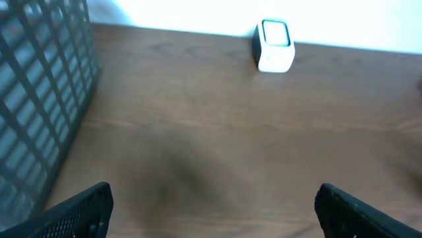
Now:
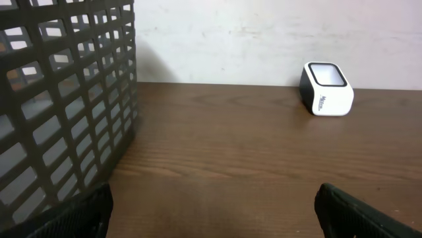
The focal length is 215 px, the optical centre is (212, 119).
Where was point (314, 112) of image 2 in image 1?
[259, 69]
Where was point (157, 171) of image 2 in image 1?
[121, 123]
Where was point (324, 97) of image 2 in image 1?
[268, 56]
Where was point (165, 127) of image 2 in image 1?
[125, 79]
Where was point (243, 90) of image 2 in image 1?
[201, 39]
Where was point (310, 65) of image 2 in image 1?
[263, 21]
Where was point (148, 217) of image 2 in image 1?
[116, 161]
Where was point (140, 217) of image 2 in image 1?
[110, 162]
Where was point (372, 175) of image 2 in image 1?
[289, 126]
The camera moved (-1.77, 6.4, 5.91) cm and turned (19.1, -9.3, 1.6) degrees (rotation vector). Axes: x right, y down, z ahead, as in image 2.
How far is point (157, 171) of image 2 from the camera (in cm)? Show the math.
In image 1: (121, 123)
Lens distortion: small
Corrected for the turn = (121, 123) rotated by (-19.1, 9.3, -1.6) degrees = (157, 198)
Parallax in y = 198 - 171 = 27 px
Pixels from centre = 198 - 119 = 79 px
Depth = (focal length * move down - pixels from centre * move ahead) / parallax = (215 * 6.4 - 79 * 5.91) / 27 = (1376 - 466.89) / 27 = 909.11 / 27 = 33.7 cm
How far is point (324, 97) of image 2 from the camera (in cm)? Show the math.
In image 1: (268, 56)
Lens distortion: small
Corrected for the turn = (268, 56) rotated by (-19.1, 9.3, -1.6) degrees = (303, 126)
Parallax in y = 126 - 97 = 29 px
Pixels from centre = 126 - 119 = 7 px
Depth = (focal length * move down - pixels from centre * move ahead) / parallax = (215 * 6.4 - 7 * 5.91) / 29 = (1376 - 41.37) / 29 = 1334.63 / 29 = 46.0 cm
